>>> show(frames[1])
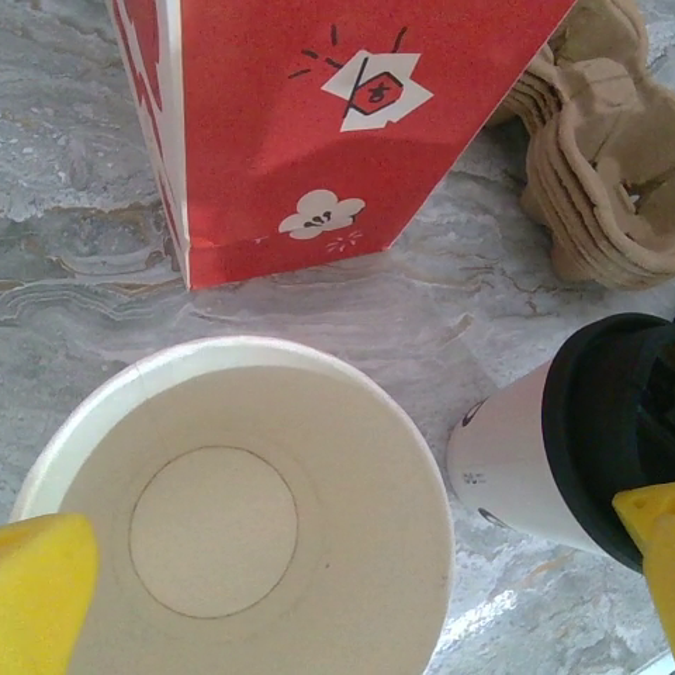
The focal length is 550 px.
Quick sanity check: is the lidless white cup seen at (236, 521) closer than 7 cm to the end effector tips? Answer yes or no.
no
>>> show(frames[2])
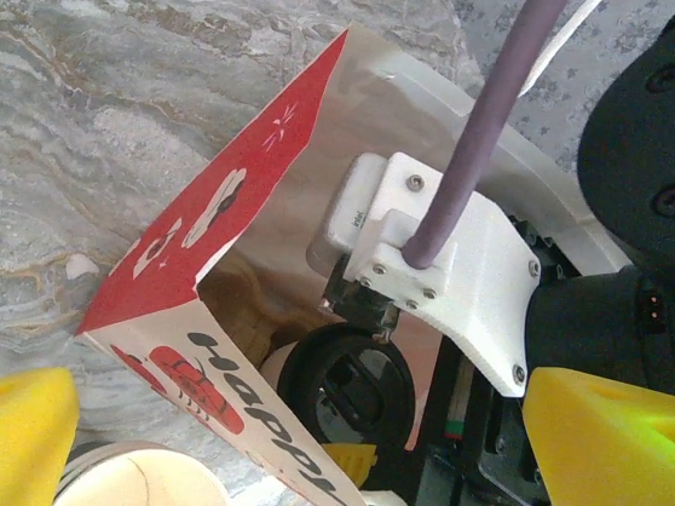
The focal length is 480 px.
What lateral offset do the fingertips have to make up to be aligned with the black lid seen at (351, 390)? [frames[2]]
Probably 3.0 cm right.
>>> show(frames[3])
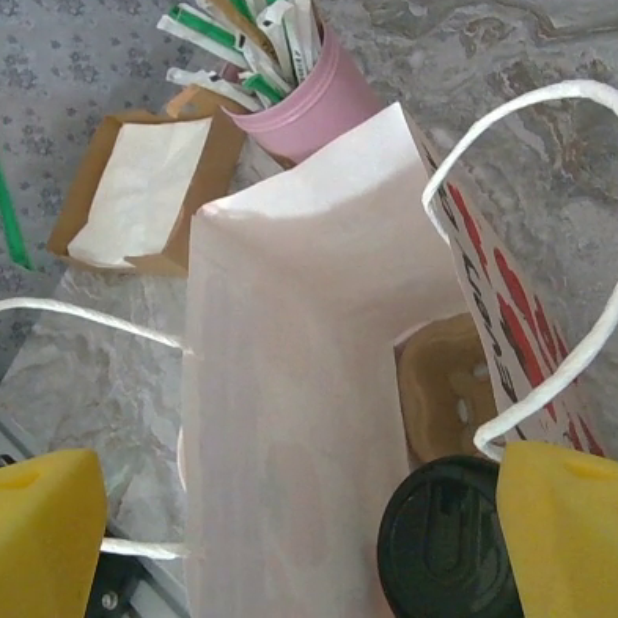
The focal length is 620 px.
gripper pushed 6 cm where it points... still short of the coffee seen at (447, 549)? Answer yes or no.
yes
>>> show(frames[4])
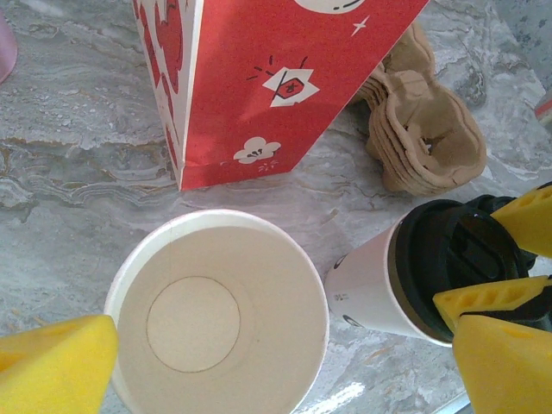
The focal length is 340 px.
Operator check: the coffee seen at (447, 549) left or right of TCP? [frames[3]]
The answer is right.
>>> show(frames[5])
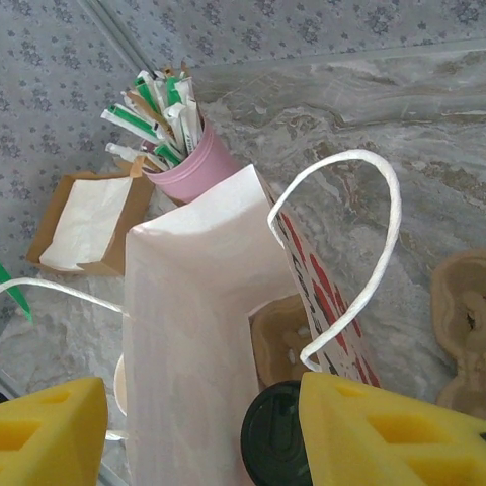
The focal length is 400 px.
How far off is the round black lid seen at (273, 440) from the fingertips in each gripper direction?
Shift 5.7 cm right, 19.3 cm down and 13.8 cm forward.
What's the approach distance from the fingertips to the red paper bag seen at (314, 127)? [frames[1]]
Close to 11.4 cm.
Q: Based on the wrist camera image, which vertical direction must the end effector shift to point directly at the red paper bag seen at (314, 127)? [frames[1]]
In the picture, up.
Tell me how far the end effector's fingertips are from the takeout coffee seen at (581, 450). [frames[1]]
It's 10.7 cm.
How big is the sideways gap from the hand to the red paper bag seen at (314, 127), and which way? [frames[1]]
1.8 cm left.
